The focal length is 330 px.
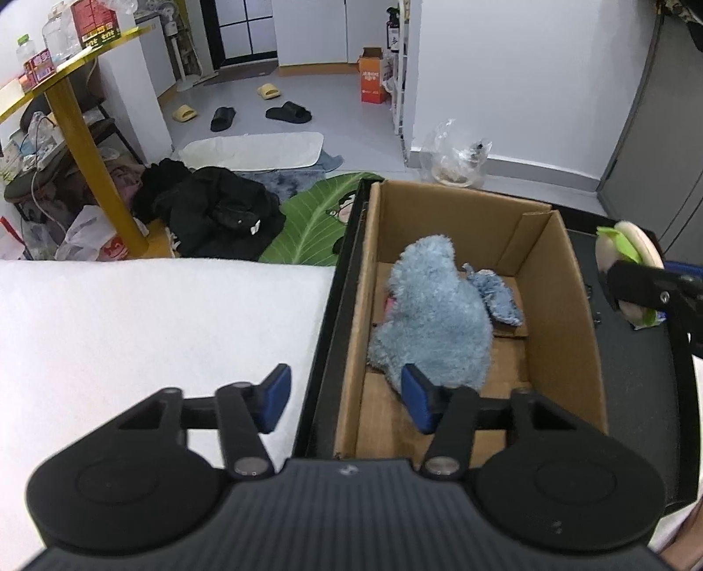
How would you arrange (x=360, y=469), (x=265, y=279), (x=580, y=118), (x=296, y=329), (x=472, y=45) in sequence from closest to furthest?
(x=360, y=469) → (x=296, y=329) → (x=265, y=279) → (x=472, y=45) → (x=580, y=118)

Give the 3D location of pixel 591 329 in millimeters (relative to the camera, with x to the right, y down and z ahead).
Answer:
(151, 23, 159)

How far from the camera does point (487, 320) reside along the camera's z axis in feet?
0.71

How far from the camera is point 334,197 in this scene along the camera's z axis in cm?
106.4

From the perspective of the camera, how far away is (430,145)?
0.98 m

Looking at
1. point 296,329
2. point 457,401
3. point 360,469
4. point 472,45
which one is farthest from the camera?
point 472,45

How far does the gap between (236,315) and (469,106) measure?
1.06 meters

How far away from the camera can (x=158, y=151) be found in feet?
3.98

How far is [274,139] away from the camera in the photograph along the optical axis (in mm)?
1296

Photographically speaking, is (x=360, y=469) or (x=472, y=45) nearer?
(x=360, y=469)

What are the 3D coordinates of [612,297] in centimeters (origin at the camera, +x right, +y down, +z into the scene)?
(12.2, 0.2, 11.3)

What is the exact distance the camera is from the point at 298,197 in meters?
1.06

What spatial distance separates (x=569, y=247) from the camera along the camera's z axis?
19.4 centimetres

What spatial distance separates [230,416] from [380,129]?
1.48 metres

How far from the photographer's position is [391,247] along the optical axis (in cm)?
27.9

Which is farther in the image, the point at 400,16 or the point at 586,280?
the point at 400,16

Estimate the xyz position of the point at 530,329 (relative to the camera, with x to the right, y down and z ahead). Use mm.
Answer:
(156, 32, 245)

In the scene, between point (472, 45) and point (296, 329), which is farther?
point (472, 45)

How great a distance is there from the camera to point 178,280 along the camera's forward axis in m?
0.31

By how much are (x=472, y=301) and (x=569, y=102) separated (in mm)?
1166

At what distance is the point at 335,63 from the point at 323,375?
2213 mm

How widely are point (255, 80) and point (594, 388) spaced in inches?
95.87

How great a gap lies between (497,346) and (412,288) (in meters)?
0.10
